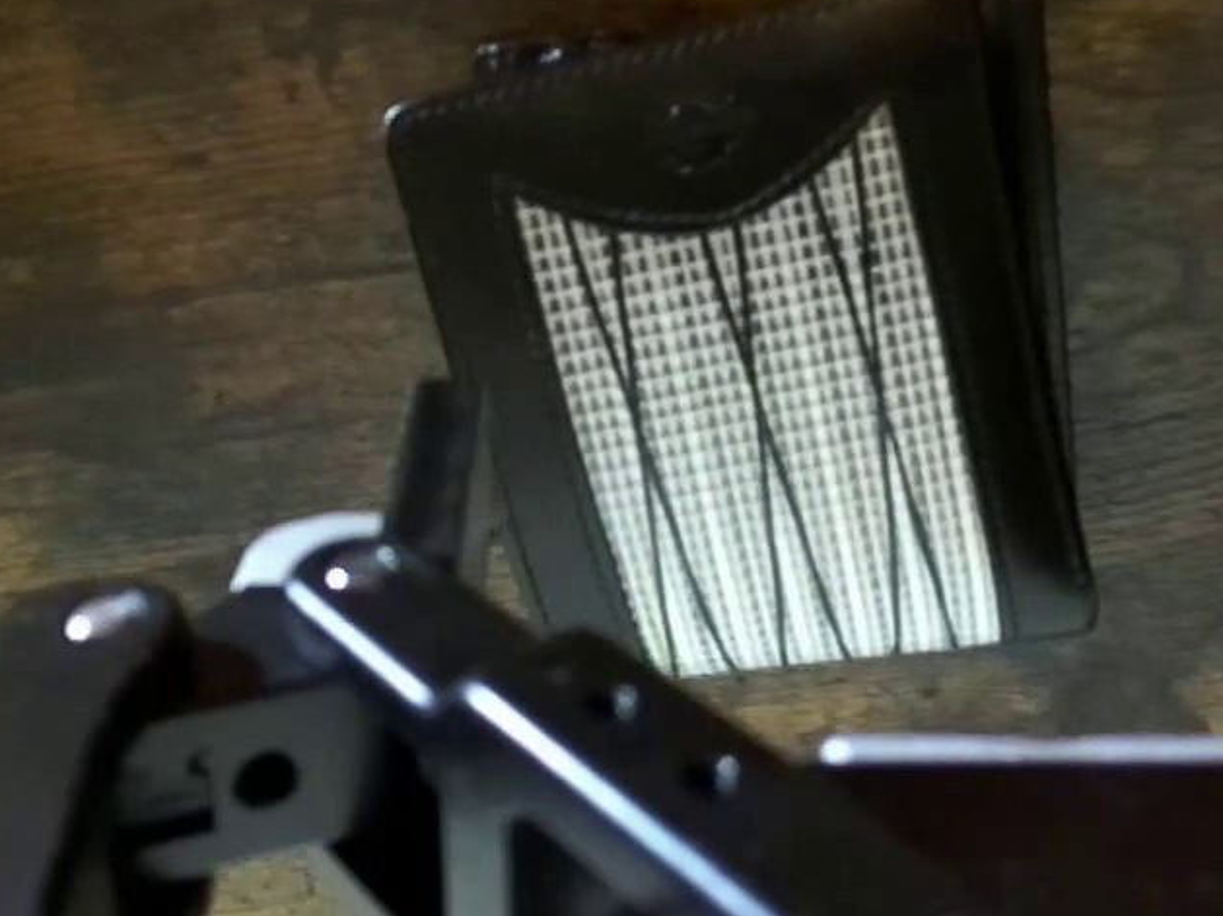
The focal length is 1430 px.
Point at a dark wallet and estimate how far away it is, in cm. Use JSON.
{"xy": [735, 232], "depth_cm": 21.2}
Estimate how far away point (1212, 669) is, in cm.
25.9
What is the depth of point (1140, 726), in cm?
26.5
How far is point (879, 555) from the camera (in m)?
0.23
